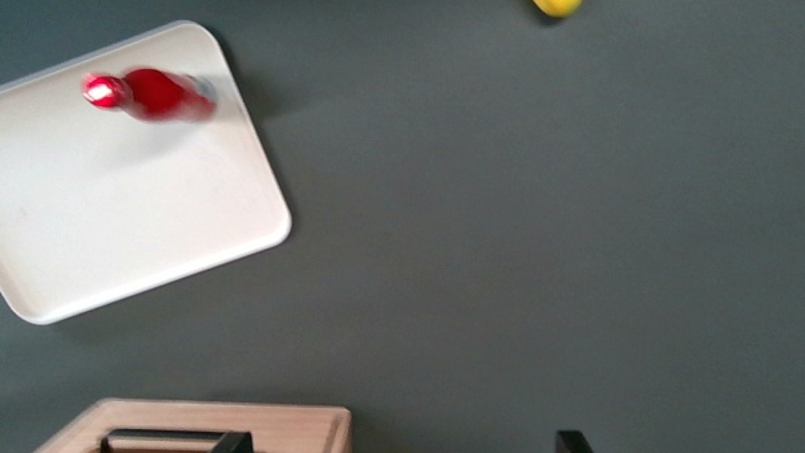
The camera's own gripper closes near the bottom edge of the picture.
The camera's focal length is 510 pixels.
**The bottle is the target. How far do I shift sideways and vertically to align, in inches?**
9.4 left, 6.5 up

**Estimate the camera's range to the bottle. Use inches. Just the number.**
17.7

